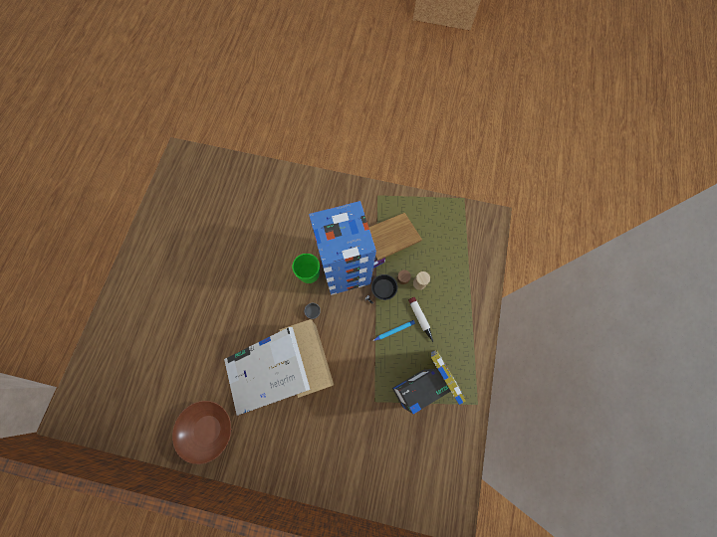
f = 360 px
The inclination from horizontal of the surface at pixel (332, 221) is 0 degrees.
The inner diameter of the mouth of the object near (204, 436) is 12 cm.
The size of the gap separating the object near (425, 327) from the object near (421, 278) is 2 cm.
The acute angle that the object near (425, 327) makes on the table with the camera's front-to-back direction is 26 degrees.
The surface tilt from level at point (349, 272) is 90 degrees.
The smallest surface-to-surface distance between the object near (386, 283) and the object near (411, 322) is 7 cm.
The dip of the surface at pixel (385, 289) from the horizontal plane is 1 degree.
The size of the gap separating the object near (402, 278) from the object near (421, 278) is 1 cm.
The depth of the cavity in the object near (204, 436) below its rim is 3 cm.
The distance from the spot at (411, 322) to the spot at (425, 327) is 3 cm.
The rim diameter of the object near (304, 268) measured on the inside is 6 cm.
